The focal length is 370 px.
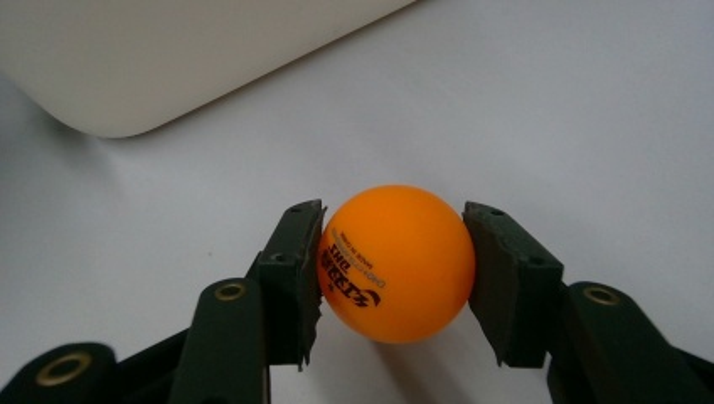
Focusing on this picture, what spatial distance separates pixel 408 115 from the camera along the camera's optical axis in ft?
0.581

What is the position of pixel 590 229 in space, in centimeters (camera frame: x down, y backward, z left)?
(1.1, -14.1, -9.1)

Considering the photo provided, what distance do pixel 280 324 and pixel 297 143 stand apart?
11.9 centimetres

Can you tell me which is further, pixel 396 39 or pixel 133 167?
pixel 396 39

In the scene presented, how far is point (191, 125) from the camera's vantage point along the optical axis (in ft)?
0.592

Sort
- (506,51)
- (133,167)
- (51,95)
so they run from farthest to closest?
(506,51) > (133,167) > (51,95)

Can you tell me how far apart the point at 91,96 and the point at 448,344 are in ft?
0.540

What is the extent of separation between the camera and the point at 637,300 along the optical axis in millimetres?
128

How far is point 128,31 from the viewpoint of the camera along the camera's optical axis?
133mm

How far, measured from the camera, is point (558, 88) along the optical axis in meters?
0.181

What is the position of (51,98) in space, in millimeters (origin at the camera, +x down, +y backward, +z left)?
(-40, -142, 119)

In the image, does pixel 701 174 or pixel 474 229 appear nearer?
pixel 474 229

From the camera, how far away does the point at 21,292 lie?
14.1cm

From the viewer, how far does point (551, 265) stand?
0.203 feet

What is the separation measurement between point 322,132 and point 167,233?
81mm

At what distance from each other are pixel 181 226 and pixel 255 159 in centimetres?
4.3

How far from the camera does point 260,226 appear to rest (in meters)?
0.150

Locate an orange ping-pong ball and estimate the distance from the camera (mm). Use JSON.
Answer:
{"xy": [393, 261], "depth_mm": 69}
